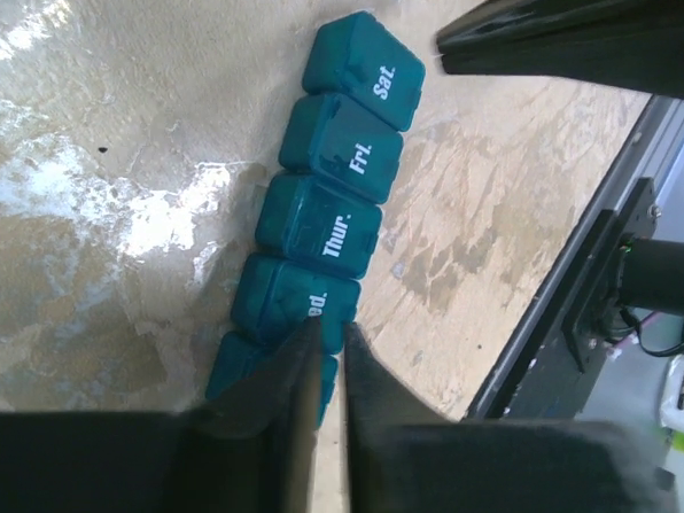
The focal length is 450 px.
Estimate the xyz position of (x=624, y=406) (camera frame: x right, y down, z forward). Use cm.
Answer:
(32.9, 17.5, 50.6)

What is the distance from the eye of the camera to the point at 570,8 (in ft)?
0.32

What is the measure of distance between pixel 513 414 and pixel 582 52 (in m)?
0.28

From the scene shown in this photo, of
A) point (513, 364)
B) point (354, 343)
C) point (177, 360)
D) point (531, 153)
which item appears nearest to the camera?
point (354, 343)

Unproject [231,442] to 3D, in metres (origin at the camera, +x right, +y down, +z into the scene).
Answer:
(-0.010, 0.017, 0.041)

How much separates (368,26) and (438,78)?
2.92 inches

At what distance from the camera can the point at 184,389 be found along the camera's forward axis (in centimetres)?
15.0

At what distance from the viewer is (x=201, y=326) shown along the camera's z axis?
0.495ft

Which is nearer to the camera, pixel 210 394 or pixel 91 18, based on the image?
pixel 91 18

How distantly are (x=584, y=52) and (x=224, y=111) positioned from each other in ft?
0.34

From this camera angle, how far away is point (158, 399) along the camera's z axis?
14.5 cm

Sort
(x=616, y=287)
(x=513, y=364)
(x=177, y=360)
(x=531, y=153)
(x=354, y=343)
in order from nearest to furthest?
(x=354, y=343), (x=177, y=360), (x=531, y=153), (x=513, y=364), (x=616, y=287)

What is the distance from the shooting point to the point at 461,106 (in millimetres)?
226

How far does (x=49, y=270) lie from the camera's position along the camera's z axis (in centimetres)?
11.9

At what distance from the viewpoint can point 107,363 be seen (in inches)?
5.23

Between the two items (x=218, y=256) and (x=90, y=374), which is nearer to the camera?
(x=90, y=374)

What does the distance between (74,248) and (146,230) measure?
1.9cm

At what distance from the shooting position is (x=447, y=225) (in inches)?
9.19

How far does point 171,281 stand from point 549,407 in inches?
12.84

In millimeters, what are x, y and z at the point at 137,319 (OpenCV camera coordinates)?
(-62, 19, 136)

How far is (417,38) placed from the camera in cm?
19.7

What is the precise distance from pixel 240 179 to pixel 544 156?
22.6 cm

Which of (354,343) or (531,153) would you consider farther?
(531,153)
